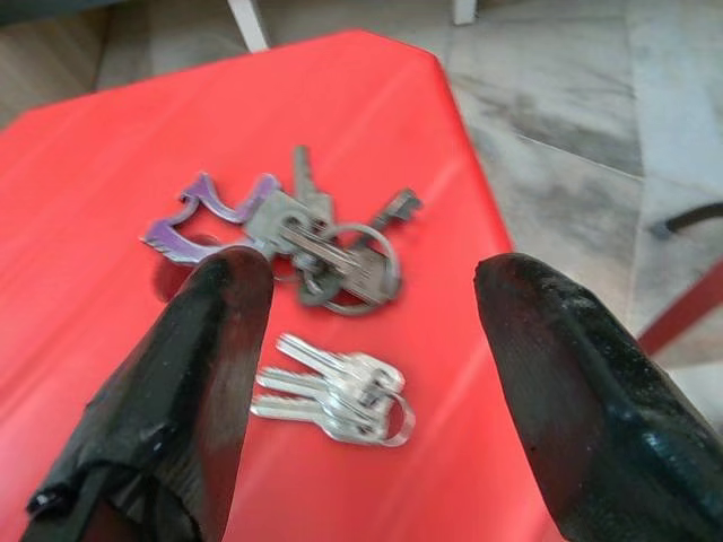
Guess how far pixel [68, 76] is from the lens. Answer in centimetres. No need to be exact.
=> 85 cm
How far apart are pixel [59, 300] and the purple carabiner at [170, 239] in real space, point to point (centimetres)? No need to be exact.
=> 5 cm
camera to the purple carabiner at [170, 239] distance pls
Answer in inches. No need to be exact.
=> 7 in
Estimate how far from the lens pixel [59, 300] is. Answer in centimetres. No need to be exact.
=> 19 cm
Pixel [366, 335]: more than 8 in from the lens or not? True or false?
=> false
